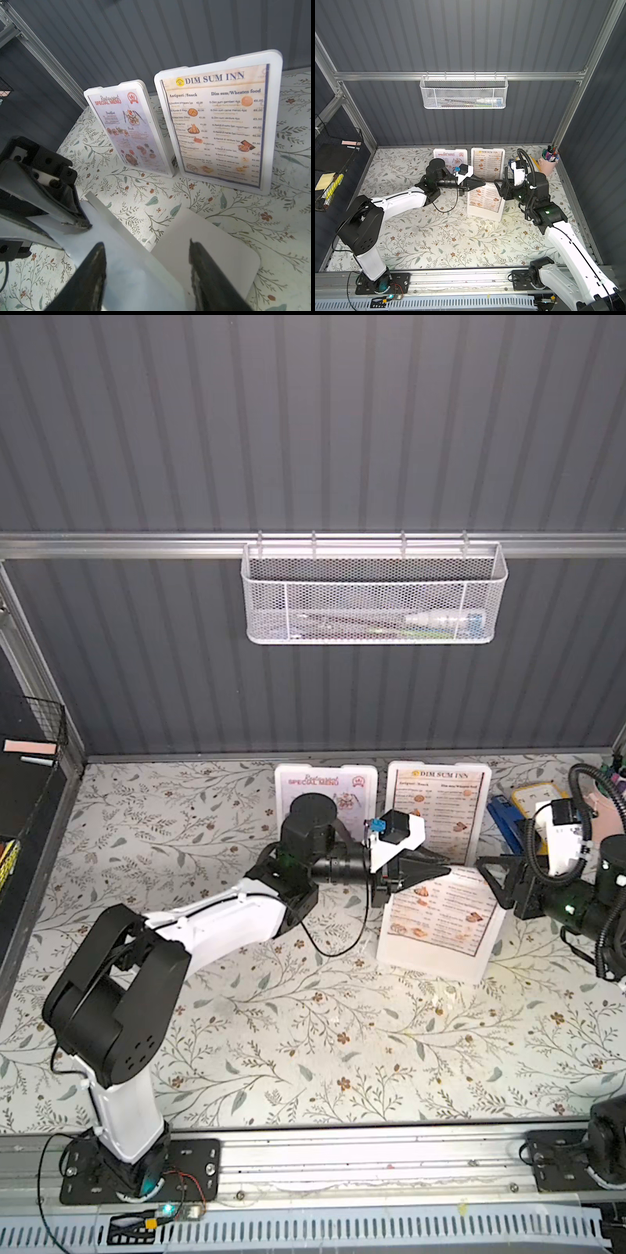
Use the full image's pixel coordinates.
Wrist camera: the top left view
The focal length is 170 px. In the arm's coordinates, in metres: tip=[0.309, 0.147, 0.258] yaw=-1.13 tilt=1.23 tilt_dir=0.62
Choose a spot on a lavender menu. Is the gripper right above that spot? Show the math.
Lavender menu: pixel (129, 129)
Where the gripper would land: (224, 294)
Offset right in the picture ≈ -0.108 m
Offset up in the picture ≈ 0.260 m
Picture right, in the arm's axes = (cos(yaw), sin(yaw)) = (cos(-1.13), sin(-1.13)) = (0.427, -0.904)
Picture up, in the arm's axes = (-sin(yaw), cos(yaw)) = (0.904, 0.427)
Move = offset right × picture right + offset up × picture up = -0.108 × (0.427, -0.904) + 0.260 × (0.904, 0.427) = (0.189, 0.209) m
Goal = tip + move = (0.309, 0.147) + (0.189, 0.209) = (0.498, 0.356) m
Distance to move = √(0.189² + 0.209²) = 0.282 m
Lined up (within 0.02 m)? 0.282 ≥ 0.02, so no
